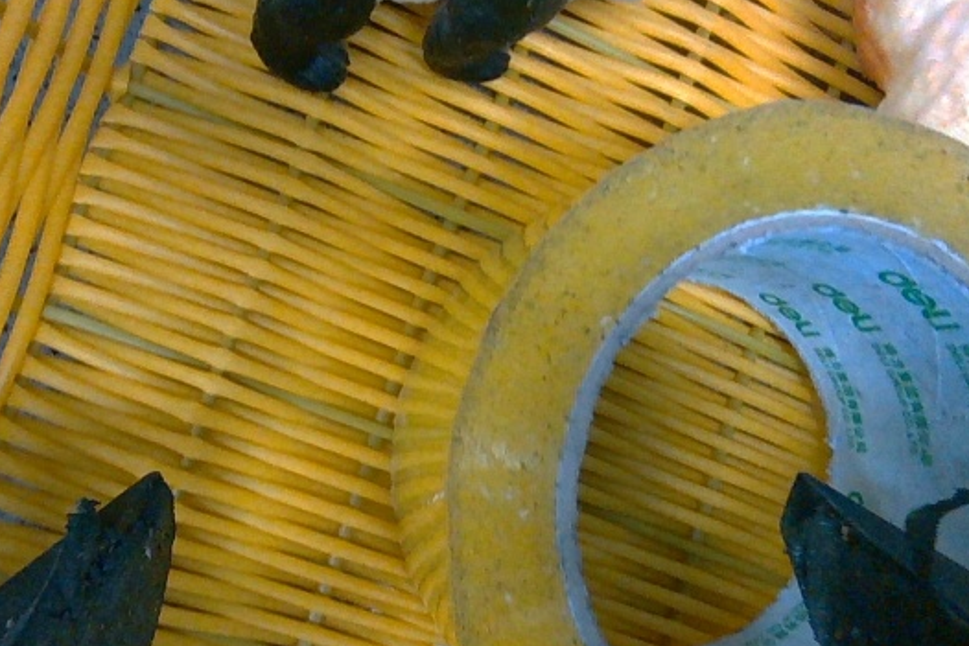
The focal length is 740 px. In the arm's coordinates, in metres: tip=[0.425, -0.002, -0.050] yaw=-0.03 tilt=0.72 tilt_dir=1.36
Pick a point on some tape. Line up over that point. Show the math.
Tape: at (553, 282)
Going straight down, the gripper lands at: (479, 501)
Gap right in the image ≈ 0.005 m
Gap up in the image ≈ 0.027 m
Image right, in the arm's axes = (cos(yaw), sin(yaw)) = (cos(-0.03), sin(-0.03)) = (1.000, -0.030)
Image up, in the arm's axes = (-sin(yaw), cos(yaw)) = (0.030, 1.000)
Move = gap right × image right + gap up × image up = 0.005 × (1.000, -0.030) + 0.027 × (0.030, 1.000) = (0.006, 0.027) m
Goal = tip + move = (0.425, -0.002) + (0.006, 0.027) = (0.431, 0.025) m
Distance to move = √(0.006² + 0.027²) = 0.028 m
Lined up to begin with (within 0.02 m)? 0.028 ≥ 0.02, so no
